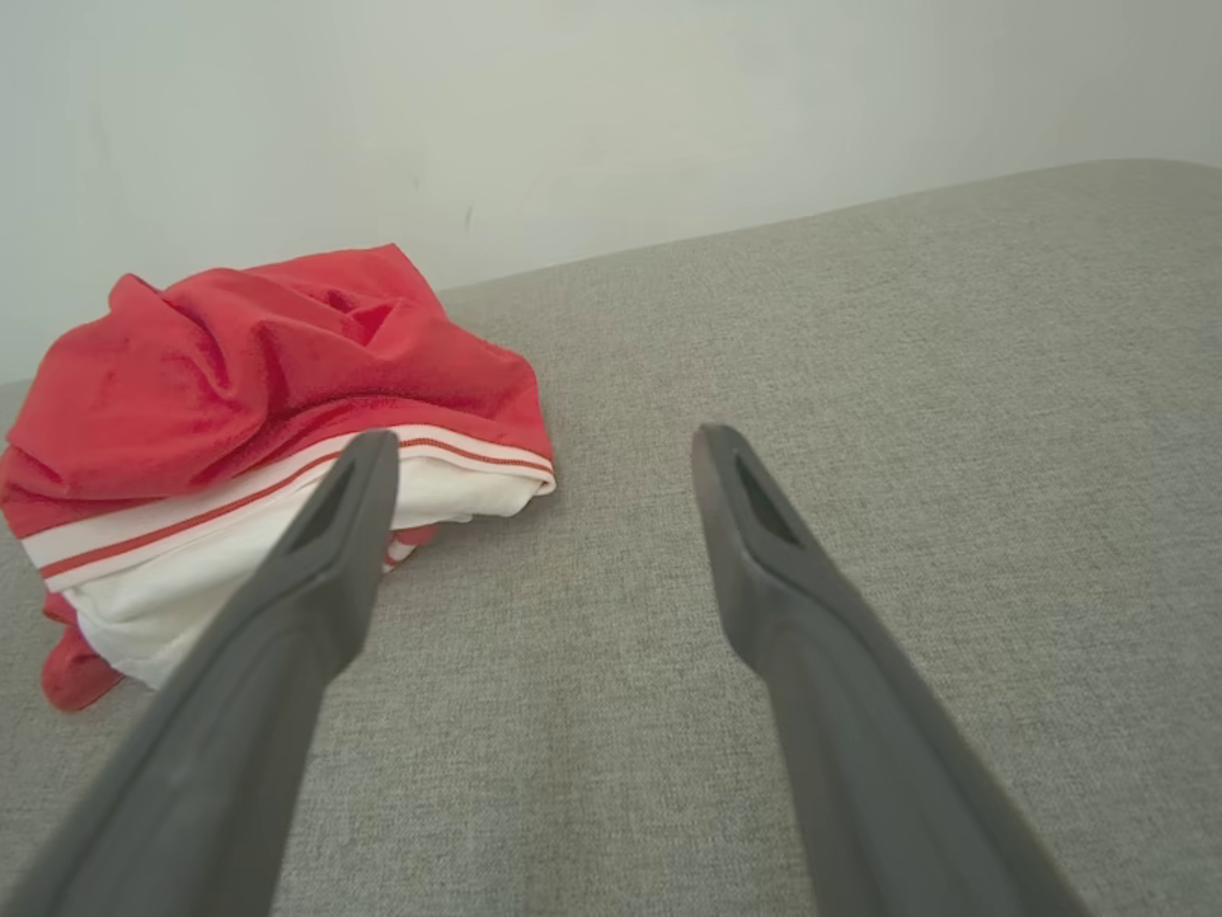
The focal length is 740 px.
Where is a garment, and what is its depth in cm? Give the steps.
Position in the image: (204, 398)
Edges: (22, 538), (458, 327)
Span in pixels = √((458 - 22)² + (538 - 327)²) = 484 px
True span ≈ 14.7 cm
Distance from the camera = focal length × true span / span in pixels = 740 × 14.7 / 484 = 22.5 cm
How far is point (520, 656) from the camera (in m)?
0.209
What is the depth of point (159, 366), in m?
0.223
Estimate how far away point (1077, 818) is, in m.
0.152
